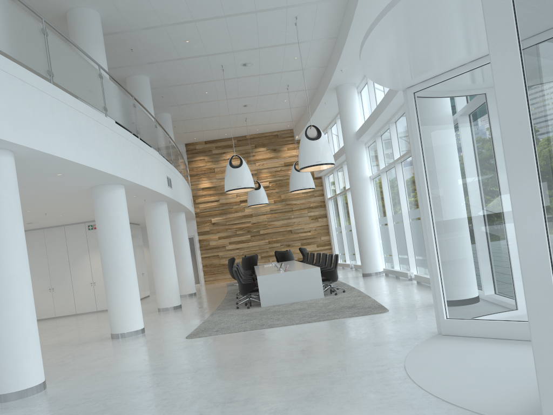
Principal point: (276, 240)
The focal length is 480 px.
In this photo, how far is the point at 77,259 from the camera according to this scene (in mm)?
16193

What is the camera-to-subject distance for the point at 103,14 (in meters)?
10.0

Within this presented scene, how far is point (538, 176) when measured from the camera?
2.95m

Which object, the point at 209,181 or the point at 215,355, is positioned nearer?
the point at 215,355

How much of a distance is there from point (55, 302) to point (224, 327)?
9669mm

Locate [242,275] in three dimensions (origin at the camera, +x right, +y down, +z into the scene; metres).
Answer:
(-1.02, 1.06, 14.51)

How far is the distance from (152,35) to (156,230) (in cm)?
504

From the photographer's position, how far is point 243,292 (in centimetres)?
1138

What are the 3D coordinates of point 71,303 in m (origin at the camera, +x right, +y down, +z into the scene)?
(-6.94, 2.14, 16.18)

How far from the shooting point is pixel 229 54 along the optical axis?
13.0 metres

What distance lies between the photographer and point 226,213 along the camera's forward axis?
73.7 ft

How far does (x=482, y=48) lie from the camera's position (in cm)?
497

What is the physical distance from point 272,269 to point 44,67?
7.84 metres

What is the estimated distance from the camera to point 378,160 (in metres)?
14.5

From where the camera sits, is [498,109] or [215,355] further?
[215,355]

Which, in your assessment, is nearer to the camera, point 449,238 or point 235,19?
point 449,238

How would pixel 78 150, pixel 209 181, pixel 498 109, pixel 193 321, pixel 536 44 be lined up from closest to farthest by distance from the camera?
1. pixel 536 44
2. pixel 498 109
3. pixel 78 150
4. pixel 193 321
5. pixel 209 181

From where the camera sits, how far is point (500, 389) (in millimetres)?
3872

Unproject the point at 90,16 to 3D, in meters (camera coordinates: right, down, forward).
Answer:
(-3.76, -4.54, 9.71)

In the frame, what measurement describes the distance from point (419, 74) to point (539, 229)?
3171 mm

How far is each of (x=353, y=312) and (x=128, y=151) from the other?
5.54m

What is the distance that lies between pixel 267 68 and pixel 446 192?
398 inches

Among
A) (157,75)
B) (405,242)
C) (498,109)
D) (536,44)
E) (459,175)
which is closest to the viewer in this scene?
(536,44)
